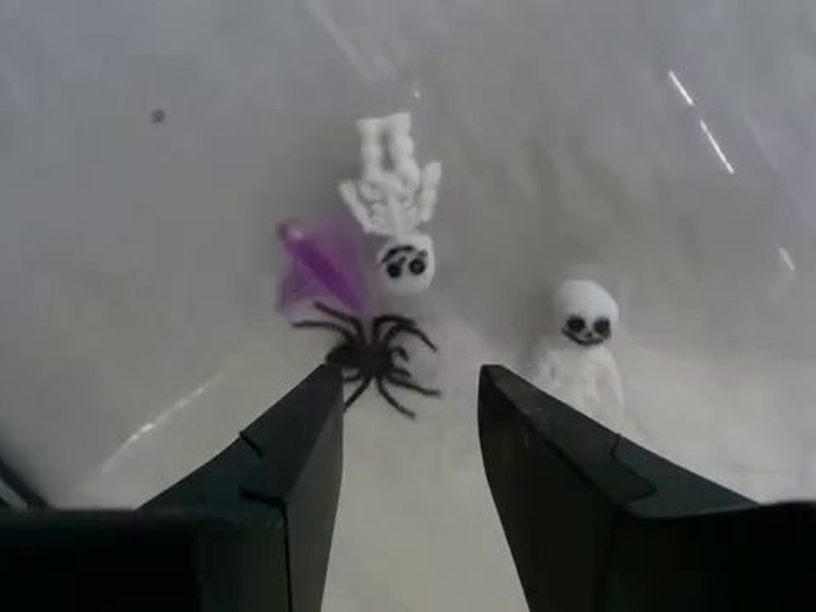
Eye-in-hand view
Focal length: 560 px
<question>Lining up with the white skeleton seen at [391, 192] — what's the left/right and up/down move for the gripper (centimeters)? No need to be exact.</question>
<answer>left: 1, up: 4</answer>
<question>What is the depth gap between the gripper fingertips and the black spider seen at [373, 354], along the approach direction only (centimeters)? No need to be exact.</question>
<answer>2</answer>
<question>Compute the lateral displacement of the black spider seen at [373, 354] from the center of the fingertips. (in centimeters) No need to be exact.</question>
<answer>left: 1</answer>
